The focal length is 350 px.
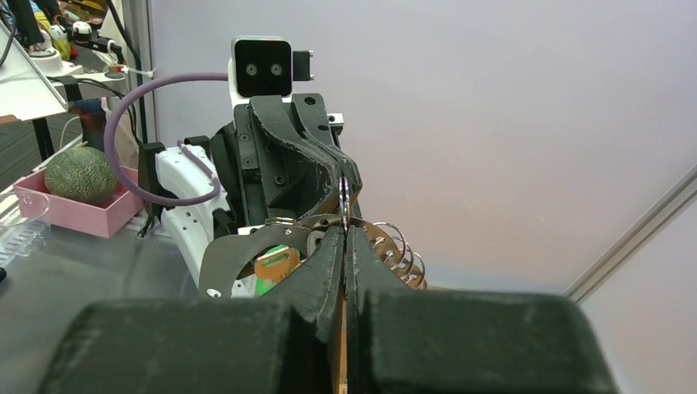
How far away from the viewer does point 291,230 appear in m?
0.170

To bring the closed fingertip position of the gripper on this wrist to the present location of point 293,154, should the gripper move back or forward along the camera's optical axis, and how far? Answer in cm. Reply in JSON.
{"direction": "forward", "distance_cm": 6.2}

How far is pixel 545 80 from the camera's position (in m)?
0.585

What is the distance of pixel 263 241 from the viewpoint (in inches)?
6.89

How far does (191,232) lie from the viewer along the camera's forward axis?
48.2 centimetres

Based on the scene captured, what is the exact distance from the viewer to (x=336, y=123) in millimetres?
259

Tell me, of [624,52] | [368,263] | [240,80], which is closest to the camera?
[368,263]

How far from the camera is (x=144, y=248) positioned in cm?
69.7

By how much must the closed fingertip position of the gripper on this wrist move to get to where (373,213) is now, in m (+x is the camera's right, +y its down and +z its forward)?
(0.067, 0.021, 0.604)

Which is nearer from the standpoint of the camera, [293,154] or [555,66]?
[293,154]

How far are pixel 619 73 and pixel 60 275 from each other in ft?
3.311

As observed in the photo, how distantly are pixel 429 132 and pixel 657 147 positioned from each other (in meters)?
0.431

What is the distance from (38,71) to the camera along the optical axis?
38.5cm

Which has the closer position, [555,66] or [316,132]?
[316,132]

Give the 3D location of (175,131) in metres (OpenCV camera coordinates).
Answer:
(-0.315, -0.117, 0.652)

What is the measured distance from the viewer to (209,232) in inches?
15.39

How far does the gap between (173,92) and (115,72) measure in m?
0.087

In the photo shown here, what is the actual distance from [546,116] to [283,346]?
707mm

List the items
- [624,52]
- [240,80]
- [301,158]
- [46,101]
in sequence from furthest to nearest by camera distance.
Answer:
1. [624,52]
2. [46,101]
3. [240,80]
4. [301,158]

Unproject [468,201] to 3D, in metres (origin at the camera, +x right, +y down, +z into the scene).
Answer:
(0.255, 0.014, 0.731)

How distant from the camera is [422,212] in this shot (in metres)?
0.749

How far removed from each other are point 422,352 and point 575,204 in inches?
33.25

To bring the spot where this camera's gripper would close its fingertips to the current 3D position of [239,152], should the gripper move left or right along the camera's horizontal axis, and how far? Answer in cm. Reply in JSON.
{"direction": "left", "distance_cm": 6.3}

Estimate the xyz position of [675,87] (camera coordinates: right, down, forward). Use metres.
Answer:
(0.554, -0.181, 0.587)

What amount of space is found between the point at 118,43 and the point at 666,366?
112.5 cm

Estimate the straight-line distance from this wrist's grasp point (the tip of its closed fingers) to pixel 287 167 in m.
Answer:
0.082

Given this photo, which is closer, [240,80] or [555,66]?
[240,80]
